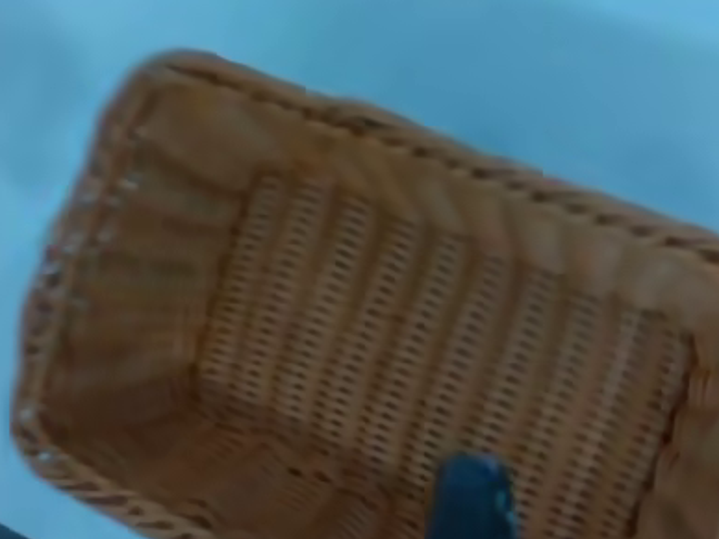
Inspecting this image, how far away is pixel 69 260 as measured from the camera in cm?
51.0

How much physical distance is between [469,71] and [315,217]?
0.116m

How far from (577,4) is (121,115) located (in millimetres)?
249

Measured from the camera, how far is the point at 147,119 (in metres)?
0.509

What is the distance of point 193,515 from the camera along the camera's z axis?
1.586ft

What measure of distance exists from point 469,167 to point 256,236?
18.1 centimetres

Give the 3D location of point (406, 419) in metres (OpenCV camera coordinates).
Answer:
(0.024, 0.076, 0.570)

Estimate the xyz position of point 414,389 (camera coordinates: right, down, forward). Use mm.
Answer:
(28, 61, 571)

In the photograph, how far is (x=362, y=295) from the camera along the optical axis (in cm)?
58.2

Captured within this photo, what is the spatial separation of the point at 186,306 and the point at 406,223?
4.90 inches

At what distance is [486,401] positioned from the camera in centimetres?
56.0

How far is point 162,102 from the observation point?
50.6cm

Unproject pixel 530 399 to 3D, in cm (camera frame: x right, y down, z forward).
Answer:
(8.4, 6.3, 55.3)

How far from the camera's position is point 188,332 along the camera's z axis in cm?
60.1

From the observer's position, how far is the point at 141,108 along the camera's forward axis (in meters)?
0.502

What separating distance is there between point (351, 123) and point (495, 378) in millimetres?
167

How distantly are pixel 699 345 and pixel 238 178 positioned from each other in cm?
24.5

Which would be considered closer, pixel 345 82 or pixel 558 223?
pixel 558 223

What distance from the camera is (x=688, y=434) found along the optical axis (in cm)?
52.0
